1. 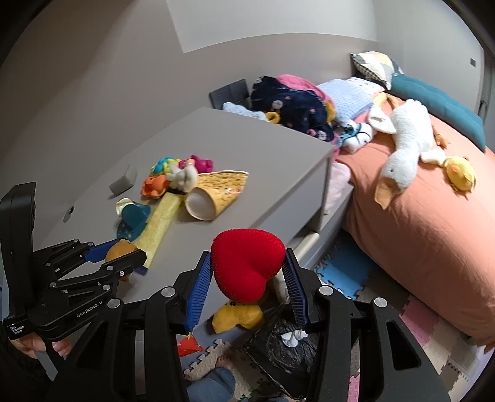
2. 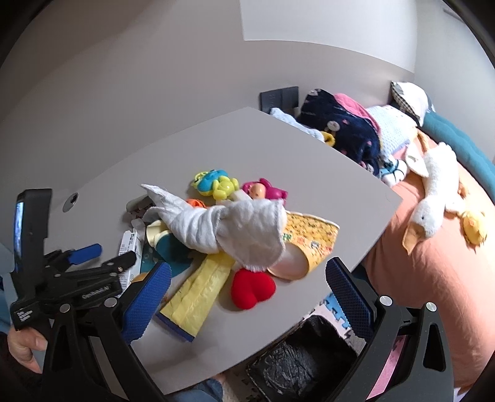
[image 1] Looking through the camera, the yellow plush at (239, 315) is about 30.0 in away.
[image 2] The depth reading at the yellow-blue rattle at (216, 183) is 10.8 in.
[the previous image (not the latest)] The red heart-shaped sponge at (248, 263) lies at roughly 4.2 in from the camera.
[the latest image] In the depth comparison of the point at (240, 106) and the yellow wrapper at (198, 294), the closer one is the yellow wrapper at (198, 294).
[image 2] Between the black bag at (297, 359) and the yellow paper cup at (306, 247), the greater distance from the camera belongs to the black bag.
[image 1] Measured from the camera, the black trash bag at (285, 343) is 26.7 in away.
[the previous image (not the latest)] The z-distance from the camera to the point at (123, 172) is 17.3 in.
